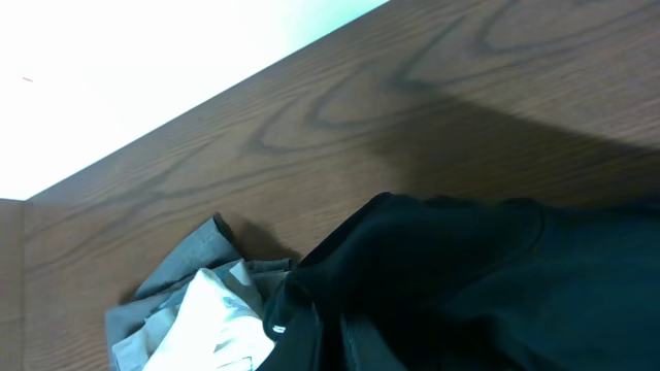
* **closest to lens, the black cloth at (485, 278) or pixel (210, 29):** the black cloth at (485, 278)
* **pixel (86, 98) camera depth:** 0.43 meters
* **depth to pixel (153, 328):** 0.36 meters
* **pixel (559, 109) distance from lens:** 0.31 meters
